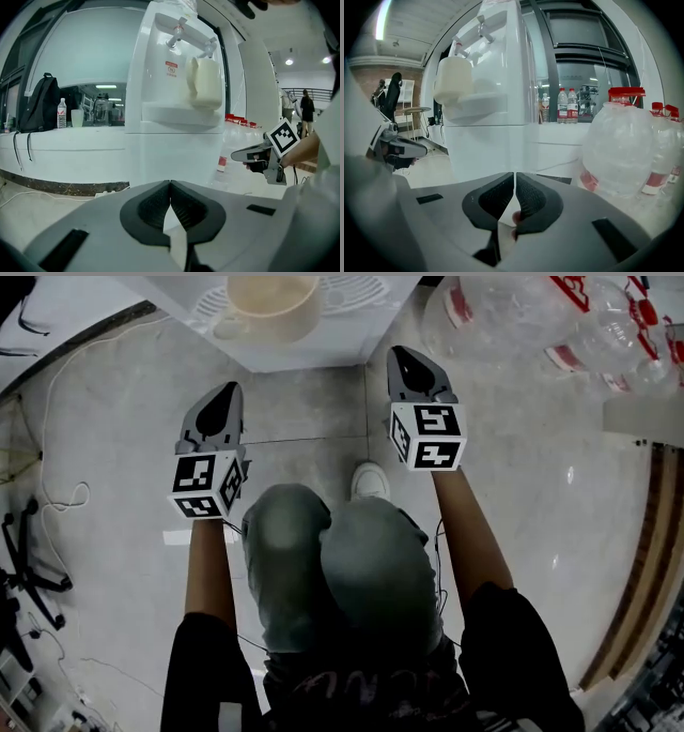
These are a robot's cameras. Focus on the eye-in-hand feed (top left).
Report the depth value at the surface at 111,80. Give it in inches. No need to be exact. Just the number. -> 23
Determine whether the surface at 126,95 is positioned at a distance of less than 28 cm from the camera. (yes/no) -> yes
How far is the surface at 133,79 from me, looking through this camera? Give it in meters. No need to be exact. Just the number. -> 0.13
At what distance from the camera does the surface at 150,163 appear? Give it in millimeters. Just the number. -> 169
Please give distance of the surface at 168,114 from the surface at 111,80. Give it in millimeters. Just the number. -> 803
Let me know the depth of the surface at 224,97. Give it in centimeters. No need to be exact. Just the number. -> 26
